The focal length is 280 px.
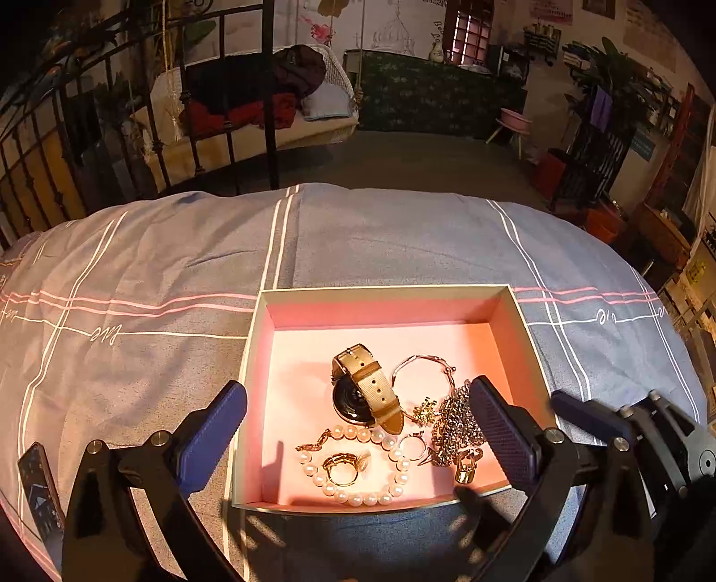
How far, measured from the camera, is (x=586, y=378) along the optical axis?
200 millimetres

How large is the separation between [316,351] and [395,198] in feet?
0.839

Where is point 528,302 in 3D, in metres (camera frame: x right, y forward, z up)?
(0.188, 0.261, -0.001)

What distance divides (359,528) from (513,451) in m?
0.126

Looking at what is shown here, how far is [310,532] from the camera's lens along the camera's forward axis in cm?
12.9

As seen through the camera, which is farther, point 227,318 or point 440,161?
point 440,161

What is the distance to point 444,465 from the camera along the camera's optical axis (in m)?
0.161

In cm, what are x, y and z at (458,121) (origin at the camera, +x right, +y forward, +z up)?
(96.0, 207.2, 170.7)

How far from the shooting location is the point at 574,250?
328 millimetres

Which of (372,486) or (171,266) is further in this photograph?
(171,266)

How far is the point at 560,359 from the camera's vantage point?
217 millimetres

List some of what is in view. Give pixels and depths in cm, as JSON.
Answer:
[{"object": "bedspread", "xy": [134, 268], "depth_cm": 26.3}, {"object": "pink box", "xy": [385, 309], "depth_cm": 21.5}]

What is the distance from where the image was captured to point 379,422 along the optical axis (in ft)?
0.478

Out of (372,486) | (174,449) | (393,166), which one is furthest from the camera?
(393,166)

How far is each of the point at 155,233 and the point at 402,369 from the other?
362 millimetres

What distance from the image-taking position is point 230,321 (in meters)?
0.234

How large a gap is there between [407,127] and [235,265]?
2.373 m

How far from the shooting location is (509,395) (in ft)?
0.628
